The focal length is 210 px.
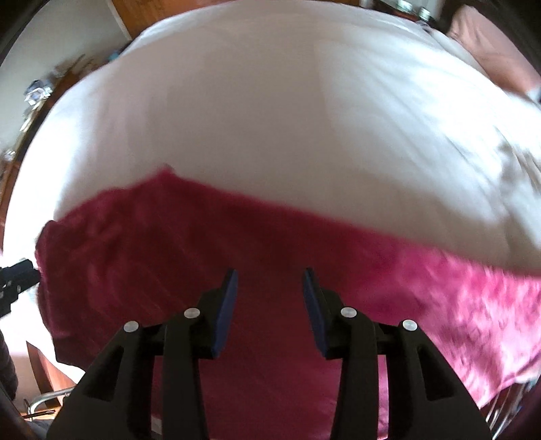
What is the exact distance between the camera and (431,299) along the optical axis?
15.4 cm

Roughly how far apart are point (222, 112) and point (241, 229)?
14.2 cm

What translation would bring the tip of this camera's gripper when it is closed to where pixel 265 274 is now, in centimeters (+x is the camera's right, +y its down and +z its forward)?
(-0.5, 0.7, 4.1)

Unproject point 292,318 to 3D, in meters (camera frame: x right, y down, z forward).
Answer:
(0.018, 0.078, 0.158)

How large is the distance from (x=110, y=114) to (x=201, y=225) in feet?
0.855

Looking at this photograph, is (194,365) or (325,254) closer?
(194,365)

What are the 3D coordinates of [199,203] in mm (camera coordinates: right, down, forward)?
(-67, -17, 191)

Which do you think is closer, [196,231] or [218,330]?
[218,330]

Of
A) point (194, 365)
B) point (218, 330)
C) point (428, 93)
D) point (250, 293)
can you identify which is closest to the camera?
point (194, 365)

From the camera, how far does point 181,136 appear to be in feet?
0.701

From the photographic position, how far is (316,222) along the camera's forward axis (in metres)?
0.183

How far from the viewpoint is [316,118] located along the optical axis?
209 mm

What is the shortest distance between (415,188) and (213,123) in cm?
23.9

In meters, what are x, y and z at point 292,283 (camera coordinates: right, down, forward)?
(0.018, 0.050, 0.167)

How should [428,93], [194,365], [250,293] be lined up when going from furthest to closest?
[428,93] > [250,293] > [194,365]

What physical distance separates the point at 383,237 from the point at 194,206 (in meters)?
0.181

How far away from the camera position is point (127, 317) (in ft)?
0.534

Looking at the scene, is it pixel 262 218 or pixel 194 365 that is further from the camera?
pixel 262 218

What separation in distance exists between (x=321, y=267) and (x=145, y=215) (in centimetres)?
17.7

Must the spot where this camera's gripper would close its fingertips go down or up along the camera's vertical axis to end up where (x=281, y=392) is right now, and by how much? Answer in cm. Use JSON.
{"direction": "down", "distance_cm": 11.1}

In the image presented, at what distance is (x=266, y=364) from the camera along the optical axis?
0.146m

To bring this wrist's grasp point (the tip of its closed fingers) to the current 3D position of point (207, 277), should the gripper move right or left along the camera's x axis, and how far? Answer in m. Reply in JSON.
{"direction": "left", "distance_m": 0.054}

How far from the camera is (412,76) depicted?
0.731 feet

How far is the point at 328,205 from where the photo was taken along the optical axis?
0.188 m

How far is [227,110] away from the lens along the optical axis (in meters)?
0.216

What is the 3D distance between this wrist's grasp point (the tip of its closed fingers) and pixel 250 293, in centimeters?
4.6

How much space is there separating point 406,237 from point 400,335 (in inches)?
5.85
